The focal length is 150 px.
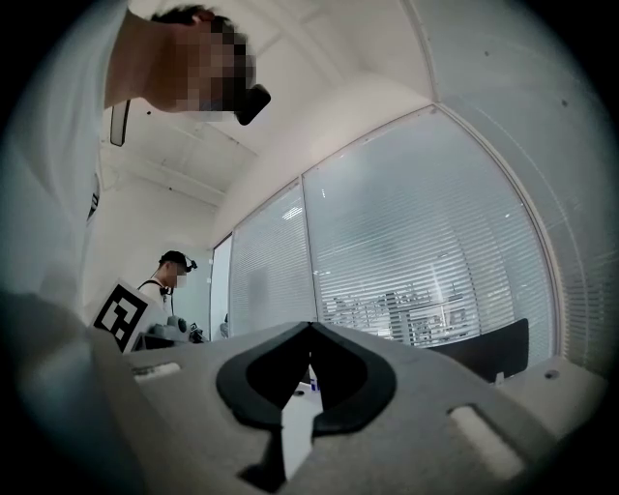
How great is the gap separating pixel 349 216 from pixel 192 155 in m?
2.56

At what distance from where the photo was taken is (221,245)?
2.09m

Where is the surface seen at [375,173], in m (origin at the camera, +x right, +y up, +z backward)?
(0.382, 0.427, -0.756)

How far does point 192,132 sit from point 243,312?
248.9 cm

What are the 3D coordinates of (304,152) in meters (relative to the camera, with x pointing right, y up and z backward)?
(-0.054, 0.884, -1.223)

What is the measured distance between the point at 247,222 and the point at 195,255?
1396 mm

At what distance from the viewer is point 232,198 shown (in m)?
2.05

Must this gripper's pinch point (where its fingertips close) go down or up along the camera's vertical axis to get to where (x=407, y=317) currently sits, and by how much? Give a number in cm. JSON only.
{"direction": "down", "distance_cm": 24.6}

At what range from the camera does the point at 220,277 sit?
1.88 meters

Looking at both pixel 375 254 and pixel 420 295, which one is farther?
pixel 375 254

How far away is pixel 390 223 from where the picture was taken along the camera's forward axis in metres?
0.65

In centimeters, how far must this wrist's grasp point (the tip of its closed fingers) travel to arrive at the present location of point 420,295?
63.0

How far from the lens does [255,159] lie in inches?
74.58

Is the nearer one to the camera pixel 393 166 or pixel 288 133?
pixel 393 166

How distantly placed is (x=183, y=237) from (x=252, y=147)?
1.87 metres

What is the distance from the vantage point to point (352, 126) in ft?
3.09

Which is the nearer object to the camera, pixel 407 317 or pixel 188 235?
pixel 407 317

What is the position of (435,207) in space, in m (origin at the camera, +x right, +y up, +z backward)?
(0.570, 0.179, -0.530)

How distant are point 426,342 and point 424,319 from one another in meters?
0.10

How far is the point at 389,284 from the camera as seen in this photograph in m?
0.60

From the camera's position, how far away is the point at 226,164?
78.90 inches

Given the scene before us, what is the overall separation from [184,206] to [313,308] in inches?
113.81

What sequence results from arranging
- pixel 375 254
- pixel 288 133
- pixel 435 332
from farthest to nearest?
pixel 288 133, pixel 375 254, pixel 435 332

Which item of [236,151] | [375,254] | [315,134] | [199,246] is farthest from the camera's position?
[199,246]

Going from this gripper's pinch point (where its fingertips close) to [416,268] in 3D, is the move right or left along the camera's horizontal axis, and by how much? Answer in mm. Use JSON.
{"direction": "right", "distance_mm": 462}

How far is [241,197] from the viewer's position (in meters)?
1.84

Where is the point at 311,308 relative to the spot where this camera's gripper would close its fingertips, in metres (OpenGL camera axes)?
(0.019, -0.314, -0.717)
